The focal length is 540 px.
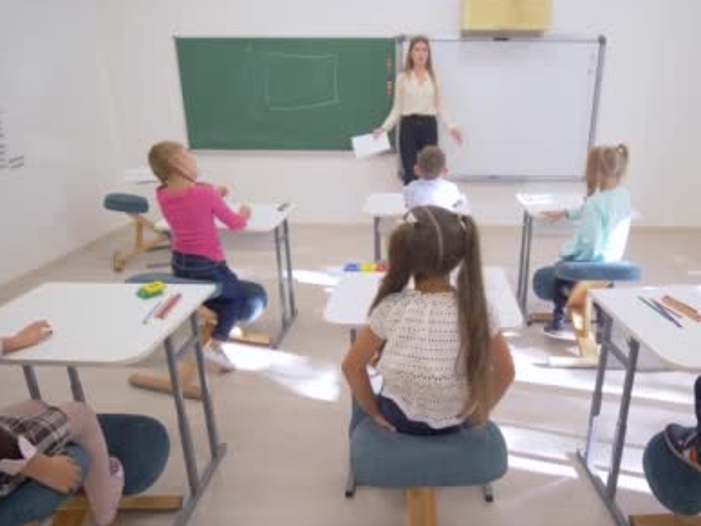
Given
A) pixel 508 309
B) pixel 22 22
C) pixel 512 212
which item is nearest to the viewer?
pixel 508 309

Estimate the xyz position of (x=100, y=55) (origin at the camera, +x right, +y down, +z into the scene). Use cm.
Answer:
(-214, -180, 499)

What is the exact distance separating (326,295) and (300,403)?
1282mm

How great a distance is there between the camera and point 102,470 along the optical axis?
149cm

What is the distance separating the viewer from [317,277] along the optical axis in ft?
13.3

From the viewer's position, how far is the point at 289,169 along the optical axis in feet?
16.9

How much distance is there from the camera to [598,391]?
1930 millimetres

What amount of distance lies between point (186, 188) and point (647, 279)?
125 inches

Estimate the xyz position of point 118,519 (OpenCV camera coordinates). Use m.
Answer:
(-0.77, 0.86, 1.94)

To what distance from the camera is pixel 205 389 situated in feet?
6.72

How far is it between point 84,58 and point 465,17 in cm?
317

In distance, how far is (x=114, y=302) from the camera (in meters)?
1.83

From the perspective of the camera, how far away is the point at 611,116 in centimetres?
458

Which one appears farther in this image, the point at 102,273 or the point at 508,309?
the point at 102,273

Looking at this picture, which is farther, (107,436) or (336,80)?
(336,80)

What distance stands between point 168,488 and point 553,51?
427cm

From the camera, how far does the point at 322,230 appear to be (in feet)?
16.9

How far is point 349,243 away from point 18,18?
2838mm

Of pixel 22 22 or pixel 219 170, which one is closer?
pixel 22 22

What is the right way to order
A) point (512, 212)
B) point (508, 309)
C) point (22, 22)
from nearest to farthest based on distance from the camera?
point (508, 309) → point (22, 22) → point (512, 212)

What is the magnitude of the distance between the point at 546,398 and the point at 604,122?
3175mm

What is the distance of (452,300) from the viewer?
4.10 feet

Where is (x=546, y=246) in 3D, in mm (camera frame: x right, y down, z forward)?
(1699, -141, 4537)
